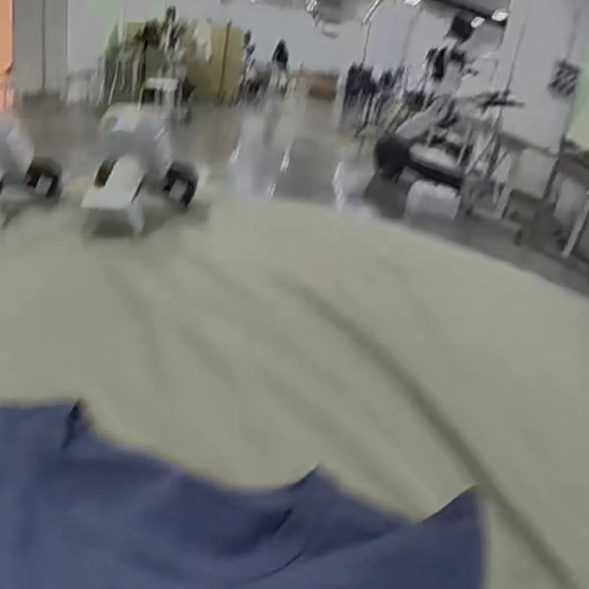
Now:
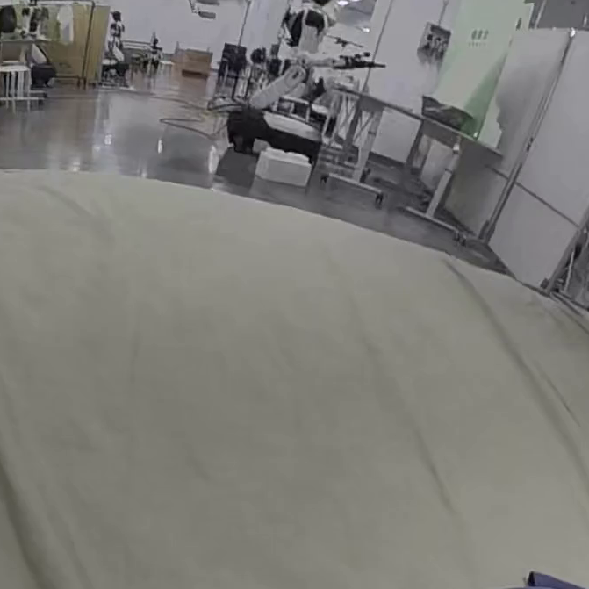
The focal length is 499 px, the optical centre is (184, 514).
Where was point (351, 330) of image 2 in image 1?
[585, 377]
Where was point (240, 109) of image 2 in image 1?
[386, 139]
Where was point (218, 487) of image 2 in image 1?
[559, 471]
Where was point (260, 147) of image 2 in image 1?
[409, 178]
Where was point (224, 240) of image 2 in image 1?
[482, 291]
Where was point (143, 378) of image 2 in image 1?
[494, 395]
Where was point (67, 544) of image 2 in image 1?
[504, 491]
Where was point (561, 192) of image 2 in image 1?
out of view
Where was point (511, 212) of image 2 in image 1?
out of view
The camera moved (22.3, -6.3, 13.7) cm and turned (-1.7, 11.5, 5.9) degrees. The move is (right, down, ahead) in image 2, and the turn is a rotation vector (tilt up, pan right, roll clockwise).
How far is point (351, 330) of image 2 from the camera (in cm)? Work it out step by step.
Same point in image 1: (585, 377)
Lens distortion: too large to triangulate
Estimated depth ≈ 42.8 cm
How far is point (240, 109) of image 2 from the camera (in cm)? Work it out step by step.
Same point in image 1: (386, 139)
Lens distortion: too large to triangulate
Estimated depth ≈ 285.8 cm
